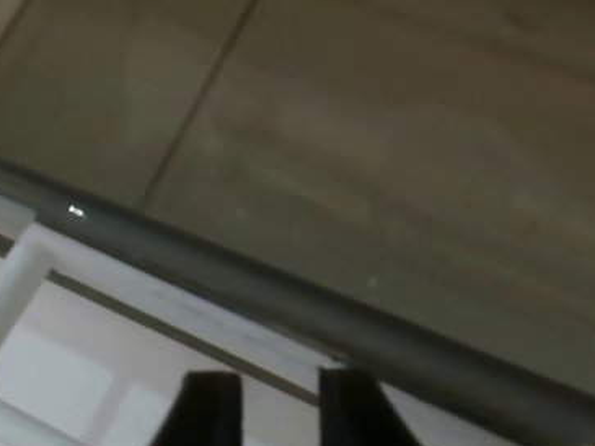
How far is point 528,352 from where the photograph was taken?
0.771ft

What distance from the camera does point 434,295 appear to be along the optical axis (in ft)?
0.80

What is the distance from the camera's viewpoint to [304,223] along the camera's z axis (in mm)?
255

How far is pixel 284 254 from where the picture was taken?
25.3 cm

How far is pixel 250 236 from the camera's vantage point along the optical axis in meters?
0.26

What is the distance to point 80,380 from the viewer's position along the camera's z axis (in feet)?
0.81
